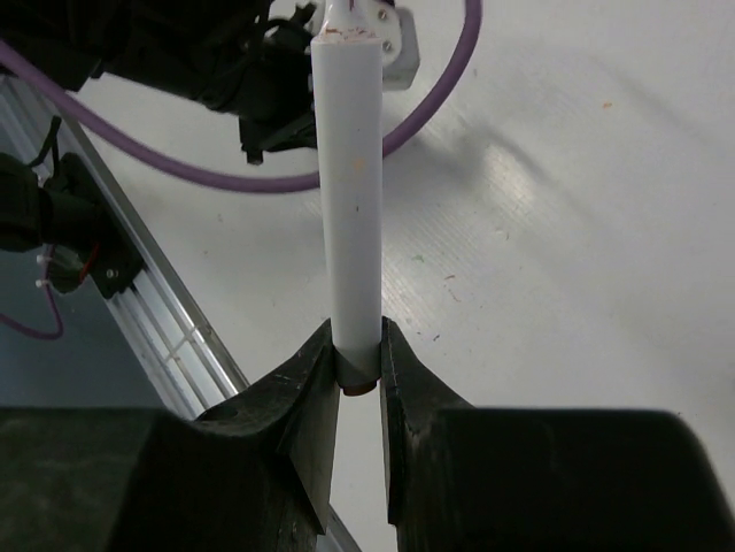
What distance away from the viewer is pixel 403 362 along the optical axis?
105 millimetres

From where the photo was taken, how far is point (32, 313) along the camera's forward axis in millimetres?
595

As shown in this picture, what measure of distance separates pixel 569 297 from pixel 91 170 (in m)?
0.566

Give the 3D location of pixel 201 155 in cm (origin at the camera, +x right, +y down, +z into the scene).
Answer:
(-19.3, -13.0, 49.7)

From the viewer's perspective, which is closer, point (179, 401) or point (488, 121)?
point (488, 121)

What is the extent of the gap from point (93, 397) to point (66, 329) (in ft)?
0.321

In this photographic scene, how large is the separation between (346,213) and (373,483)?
364 mm

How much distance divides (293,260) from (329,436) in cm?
34.2

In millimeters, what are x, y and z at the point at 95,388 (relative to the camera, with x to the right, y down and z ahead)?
(-339, 139, 541)

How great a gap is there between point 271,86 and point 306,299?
8.06 inches

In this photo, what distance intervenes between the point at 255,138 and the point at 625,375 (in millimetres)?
322

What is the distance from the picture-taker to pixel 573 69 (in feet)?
1.153

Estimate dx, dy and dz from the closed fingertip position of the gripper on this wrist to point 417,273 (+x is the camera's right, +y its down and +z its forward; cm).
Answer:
(4.1, -1.9, 24.3)

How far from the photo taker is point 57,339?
57.3cm

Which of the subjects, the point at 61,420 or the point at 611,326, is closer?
the point at 61,420

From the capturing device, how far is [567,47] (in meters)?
0.354

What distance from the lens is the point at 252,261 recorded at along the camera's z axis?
1.516 ft

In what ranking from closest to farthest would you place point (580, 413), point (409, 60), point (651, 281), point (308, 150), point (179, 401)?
1. point (580, 413)
2. point (409, 60)
3. point (651, 281)
4. point (308, 150)
5. point (179, 401)

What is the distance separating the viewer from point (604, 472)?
3.2 centimetres

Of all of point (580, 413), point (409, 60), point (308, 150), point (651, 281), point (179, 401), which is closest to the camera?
point (580, 413)

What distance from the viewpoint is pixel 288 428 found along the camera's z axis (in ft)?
0.226

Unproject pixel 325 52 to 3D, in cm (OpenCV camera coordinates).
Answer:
(-0.9, -3.7, 7.6)

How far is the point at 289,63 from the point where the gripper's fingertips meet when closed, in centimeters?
22.0

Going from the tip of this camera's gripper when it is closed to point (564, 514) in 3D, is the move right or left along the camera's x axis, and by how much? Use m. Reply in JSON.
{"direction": "right", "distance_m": 0.018}

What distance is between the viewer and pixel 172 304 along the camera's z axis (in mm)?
500

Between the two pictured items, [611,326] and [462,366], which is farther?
[462,366]

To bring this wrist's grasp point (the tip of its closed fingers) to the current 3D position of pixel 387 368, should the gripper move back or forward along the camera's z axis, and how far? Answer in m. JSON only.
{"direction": "back", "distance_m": 0.047}
